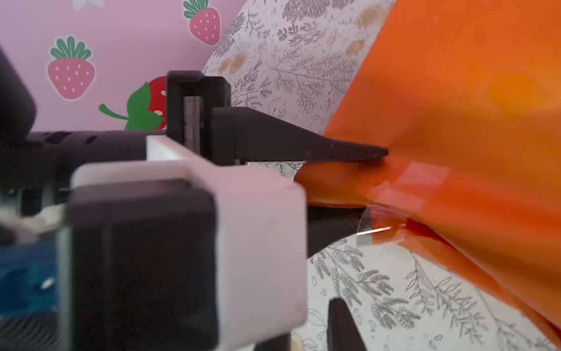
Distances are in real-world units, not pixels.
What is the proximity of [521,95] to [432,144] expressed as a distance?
0.138 feet

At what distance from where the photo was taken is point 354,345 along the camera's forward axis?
3.11 inches

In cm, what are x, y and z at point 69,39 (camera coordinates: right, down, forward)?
(-34.3, -20.9, 56.0)

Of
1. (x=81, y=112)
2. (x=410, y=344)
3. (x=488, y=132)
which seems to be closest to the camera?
(x=488, y=132)

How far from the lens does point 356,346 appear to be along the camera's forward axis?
0.259ft

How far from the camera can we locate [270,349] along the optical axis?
79mm

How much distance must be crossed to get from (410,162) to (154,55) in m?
0.593

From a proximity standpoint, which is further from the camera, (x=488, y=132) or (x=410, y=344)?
(x=410, y=344)

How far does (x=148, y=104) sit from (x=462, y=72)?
615mm

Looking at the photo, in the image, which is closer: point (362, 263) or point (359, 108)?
point (359, 108)

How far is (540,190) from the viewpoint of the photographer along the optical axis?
119mm

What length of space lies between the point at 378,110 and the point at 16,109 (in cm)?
16.5

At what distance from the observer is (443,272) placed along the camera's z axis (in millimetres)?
211

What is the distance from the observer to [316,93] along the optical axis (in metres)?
0.364

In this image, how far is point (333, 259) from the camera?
10.74 inches

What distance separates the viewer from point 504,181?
5.10 inches

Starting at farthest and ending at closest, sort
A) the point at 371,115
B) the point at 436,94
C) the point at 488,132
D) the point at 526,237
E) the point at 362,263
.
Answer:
the point at 362,263, the point at 371,115, the point at 436,94, the point at 488,132, the point at 526,237

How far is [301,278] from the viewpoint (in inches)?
2.91

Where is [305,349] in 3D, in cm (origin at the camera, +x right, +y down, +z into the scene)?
(2.0, 11.7, 26.4)

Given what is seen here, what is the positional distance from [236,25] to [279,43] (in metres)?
0.170

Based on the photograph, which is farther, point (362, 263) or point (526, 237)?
point (362, 263)

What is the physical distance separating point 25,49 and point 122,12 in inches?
5.98

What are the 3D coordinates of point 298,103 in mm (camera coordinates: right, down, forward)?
(23, -79, 380)
